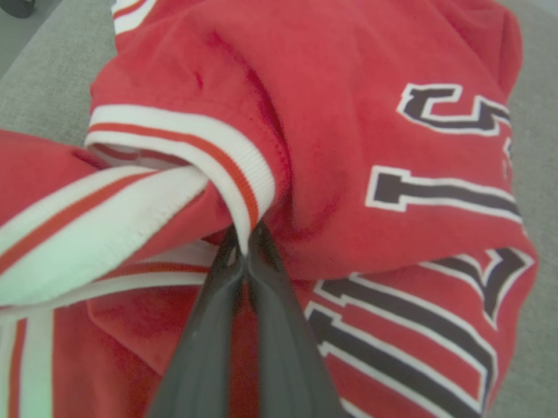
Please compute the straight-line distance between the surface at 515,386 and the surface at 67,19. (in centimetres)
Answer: About 30.7 cm apart.
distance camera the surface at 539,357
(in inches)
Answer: The camera is 5.5 in from the surface at 539,357.
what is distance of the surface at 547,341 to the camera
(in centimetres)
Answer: Roughly 14.2 cm.
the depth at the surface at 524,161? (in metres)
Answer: 0.175 m, roughly.
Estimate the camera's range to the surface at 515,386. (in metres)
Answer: Somewhere near 0.132 m.
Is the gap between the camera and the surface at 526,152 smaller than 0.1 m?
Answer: no
